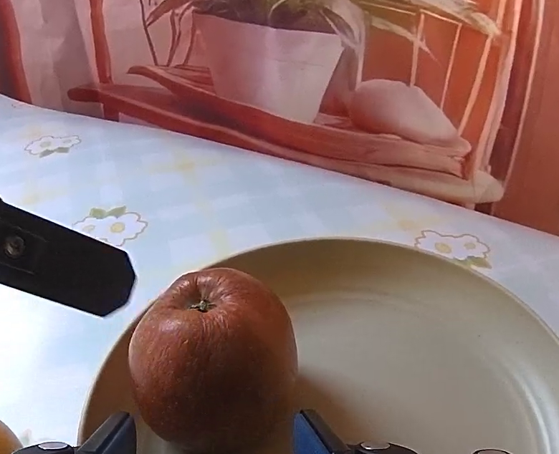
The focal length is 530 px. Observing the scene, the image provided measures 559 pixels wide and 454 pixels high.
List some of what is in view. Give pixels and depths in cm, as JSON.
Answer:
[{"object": "apple", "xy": [211, 361], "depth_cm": 16.4}, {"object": "plate", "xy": [491, 369], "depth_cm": 21.4}]

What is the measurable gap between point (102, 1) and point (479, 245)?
0.422 metres

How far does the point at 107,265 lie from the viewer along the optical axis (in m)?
0.132

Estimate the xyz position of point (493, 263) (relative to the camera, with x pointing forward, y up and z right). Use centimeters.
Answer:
(29.0, -1.8, 12.3)

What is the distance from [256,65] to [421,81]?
0.472 feet

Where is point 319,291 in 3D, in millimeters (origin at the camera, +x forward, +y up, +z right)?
(253, -30, 19)

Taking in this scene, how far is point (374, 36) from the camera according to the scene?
1.293ft

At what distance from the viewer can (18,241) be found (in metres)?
0.110

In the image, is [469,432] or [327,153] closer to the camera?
[469,432]

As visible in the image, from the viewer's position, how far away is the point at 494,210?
43.3 centimetres

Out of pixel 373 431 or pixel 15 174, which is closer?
pixel 373 431

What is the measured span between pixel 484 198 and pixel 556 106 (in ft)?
0.342

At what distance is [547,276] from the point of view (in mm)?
283

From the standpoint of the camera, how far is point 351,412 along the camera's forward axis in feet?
0.675

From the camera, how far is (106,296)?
134mm

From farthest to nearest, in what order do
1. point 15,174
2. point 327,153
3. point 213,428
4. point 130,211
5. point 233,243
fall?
point 327,153
point 15,174
point 130,211
point 233,243
point 213,428

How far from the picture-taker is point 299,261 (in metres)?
0.253

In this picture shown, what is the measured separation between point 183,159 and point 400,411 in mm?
242
